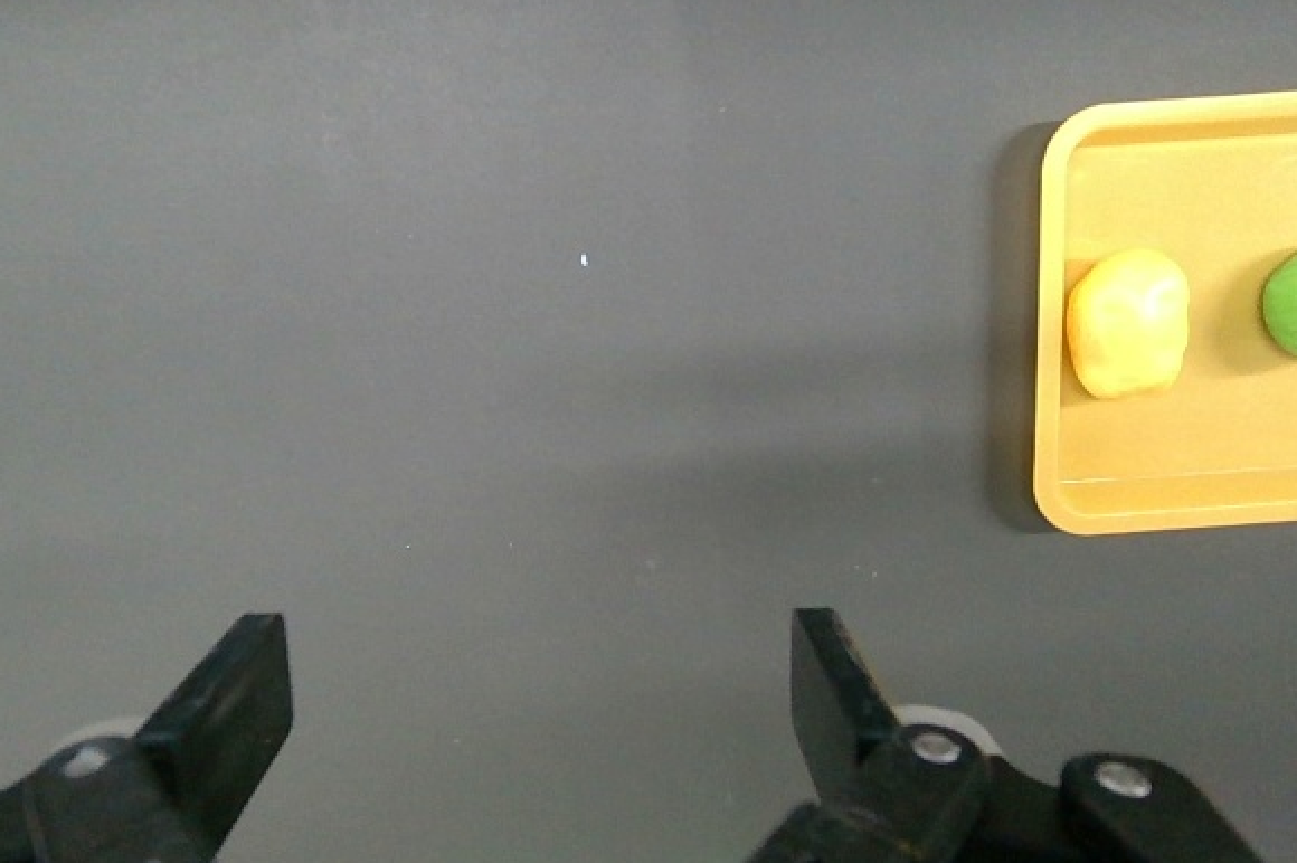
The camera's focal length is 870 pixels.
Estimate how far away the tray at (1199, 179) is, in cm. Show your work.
True size ≈ 26.4 cm
Opposite edges: (1169, 101), (1169, 528)
Size in pixels = 528 - 101 = 427 px
Distance from the camera = focal length * true size / size in pixels = 870 * 26.4 / 427 = 53.8 cm
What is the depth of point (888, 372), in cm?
55.1
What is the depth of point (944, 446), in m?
0.560
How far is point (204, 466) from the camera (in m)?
0.558
